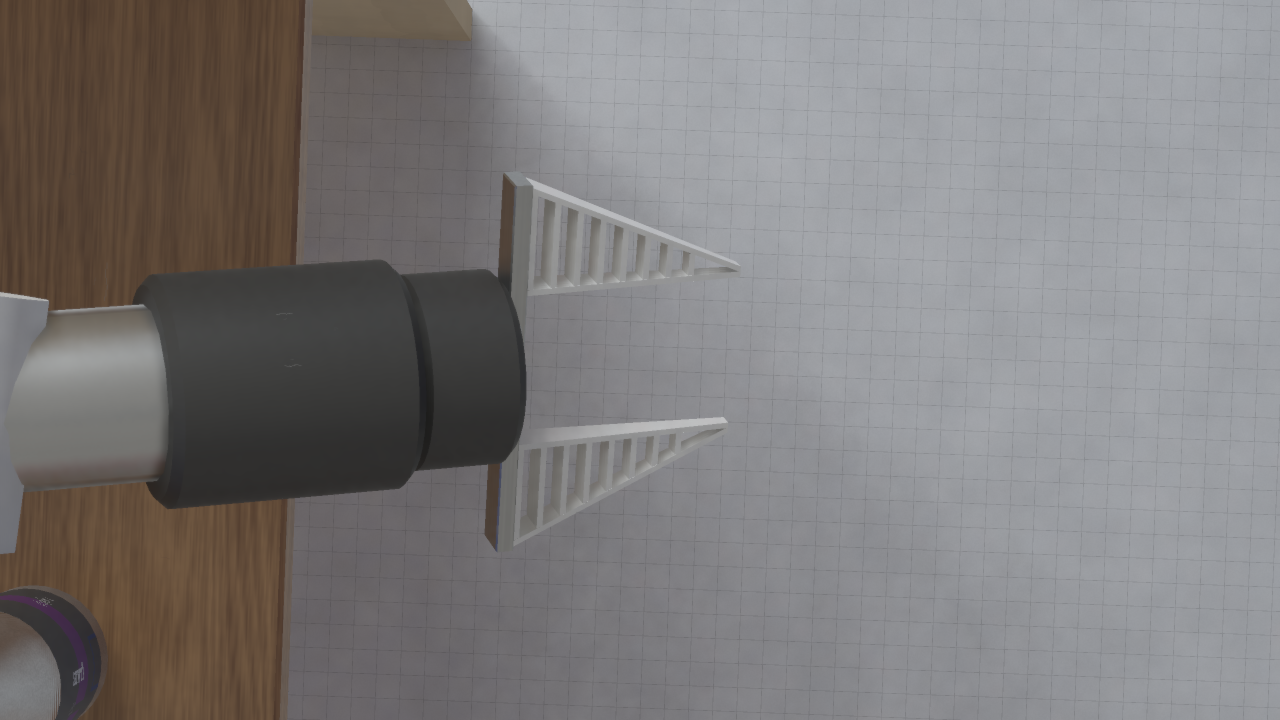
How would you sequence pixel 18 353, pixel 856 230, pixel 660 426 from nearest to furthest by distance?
pixel 18 353, pixel 660 426, pixel 856 230

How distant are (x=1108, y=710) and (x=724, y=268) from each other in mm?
1089

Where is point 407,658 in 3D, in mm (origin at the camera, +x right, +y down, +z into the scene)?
(-146, 188, 2077)

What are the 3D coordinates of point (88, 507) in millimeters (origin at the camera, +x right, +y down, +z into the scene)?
(-199, 53, 1190)

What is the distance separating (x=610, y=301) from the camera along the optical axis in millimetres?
2074

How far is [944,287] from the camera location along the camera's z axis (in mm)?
2073

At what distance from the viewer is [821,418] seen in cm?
207.4

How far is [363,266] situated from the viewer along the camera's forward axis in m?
1.009

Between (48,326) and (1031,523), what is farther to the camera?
(1031,523)

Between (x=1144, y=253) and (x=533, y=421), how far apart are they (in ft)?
1.305

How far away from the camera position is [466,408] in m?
1.003

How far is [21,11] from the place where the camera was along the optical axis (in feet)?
3.895

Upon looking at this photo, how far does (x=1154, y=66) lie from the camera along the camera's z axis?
2.070 meters

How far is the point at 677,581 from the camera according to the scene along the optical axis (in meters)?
2.076

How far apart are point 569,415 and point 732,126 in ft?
0.683

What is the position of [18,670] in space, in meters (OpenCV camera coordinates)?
(-0.201, 0.100, 1.066)

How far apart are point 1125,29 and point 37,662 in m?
1.154

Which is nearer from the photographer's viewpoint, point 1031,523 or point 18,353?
point 18,353

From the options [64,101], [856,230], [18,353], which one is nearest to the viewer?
[18,353]

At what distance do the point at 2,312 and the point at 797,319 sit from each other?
115.6cm

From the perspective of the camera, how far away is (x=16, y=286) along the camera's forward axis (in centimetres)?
118.9

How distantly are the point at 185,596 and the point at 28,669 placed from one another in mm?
125
